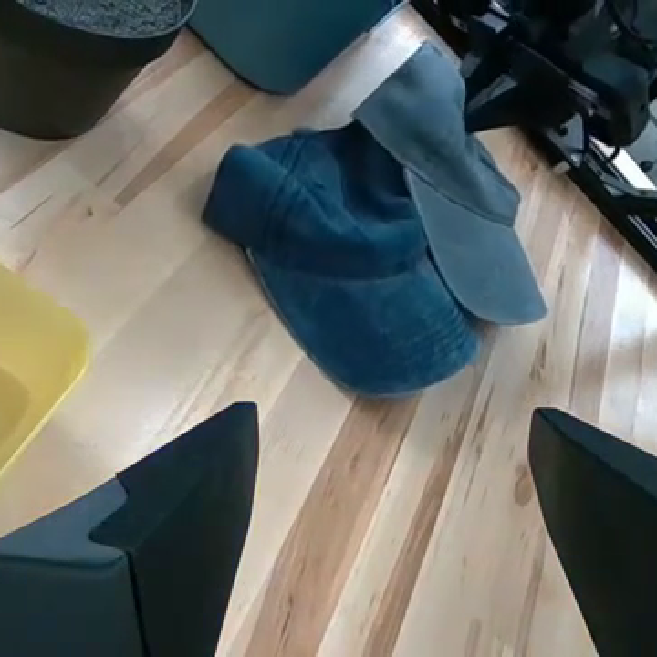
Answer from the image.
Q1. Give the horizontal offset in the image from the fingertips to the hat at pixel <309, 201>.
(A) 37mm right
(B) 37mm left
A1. (B) 37mm left

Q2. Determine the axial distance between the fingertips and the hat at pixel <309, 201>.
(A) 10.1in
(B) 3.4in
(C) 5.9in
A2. (A) 10.1in

